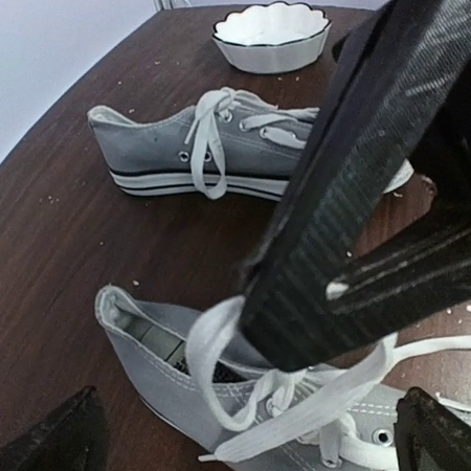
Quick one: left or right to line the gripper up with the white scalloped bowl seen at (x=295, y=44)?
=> Right
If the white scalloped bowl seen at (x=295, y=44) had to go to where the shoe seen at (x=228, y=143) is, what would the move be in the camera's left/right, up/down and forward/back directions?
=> Left: 3 inches, then down: 5 inches, then back: 4 inches
